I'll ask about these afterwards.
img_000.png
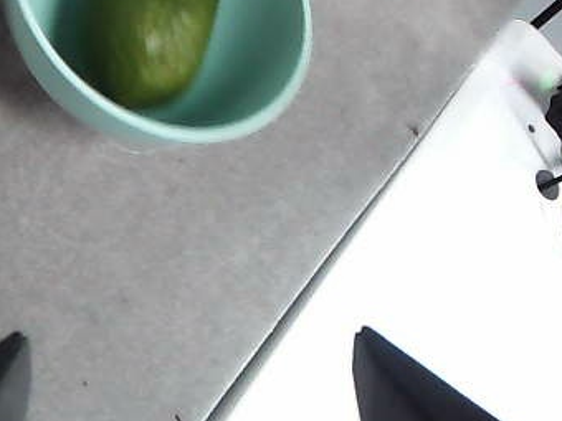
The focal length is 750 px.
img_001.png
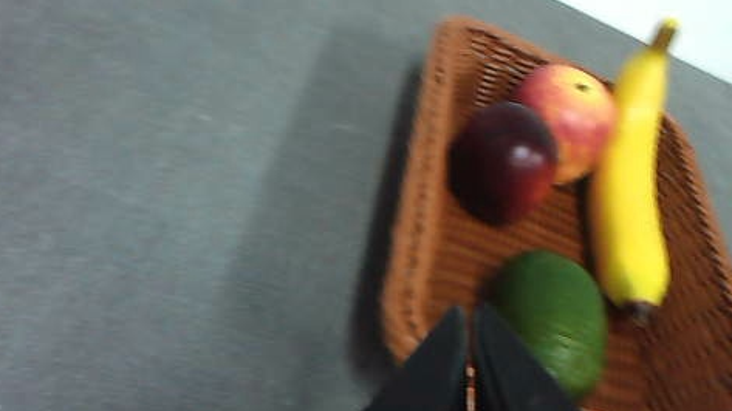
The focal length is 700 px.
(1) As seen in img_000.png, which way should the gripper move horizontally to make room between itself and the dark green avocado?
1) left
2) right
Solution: 2
